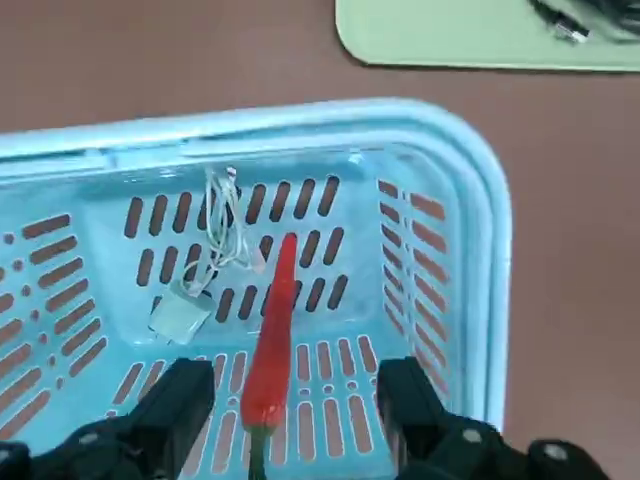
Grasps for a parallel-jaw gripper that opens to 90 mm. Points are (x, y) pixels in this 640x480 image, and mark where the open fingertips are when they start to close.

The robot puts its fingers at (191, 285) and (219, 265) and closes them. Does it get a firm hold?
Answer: No

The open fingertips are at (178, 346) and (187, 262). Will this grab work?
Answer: No

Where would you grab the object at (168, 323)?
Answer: [[189, 266], [220, 284]]

